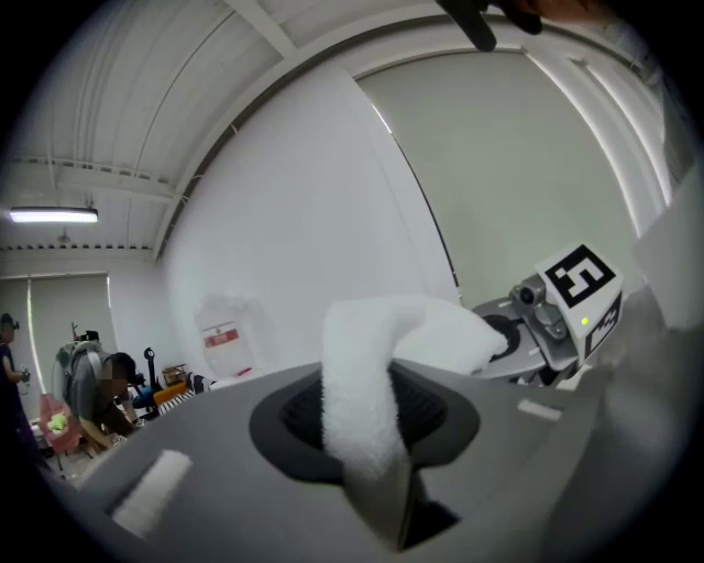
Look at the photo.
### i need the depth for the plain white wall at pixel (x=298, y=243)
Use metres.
0.709

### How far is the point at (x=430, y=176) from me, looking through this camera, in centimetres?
63.4

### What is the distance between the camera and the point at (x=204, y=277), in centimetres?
112.5

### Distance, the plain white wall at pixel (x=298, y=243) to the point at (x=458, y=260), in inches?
27.2

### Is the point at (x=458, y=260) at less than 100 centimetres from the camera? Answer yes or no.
yes

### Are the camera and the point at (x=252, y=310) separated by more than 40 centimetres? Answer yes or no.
yes

